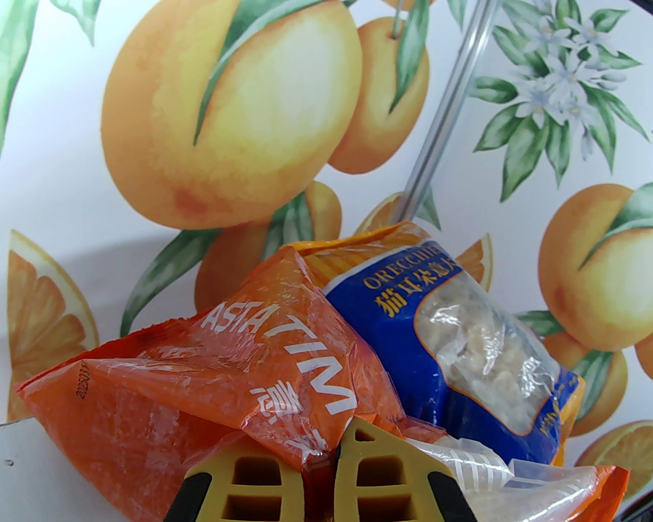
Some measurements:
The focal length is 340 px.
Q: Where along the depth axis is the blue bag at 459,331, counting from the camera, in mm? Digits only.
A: 211
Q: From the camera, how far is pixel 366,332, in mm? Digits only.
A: 202
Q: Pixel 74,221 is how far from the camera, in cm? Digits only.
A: 24.8
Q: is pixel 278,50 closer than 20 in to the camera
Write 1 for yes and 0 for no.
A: 1
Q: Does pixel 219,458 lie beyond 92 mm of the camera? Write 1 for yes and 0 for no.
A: 0
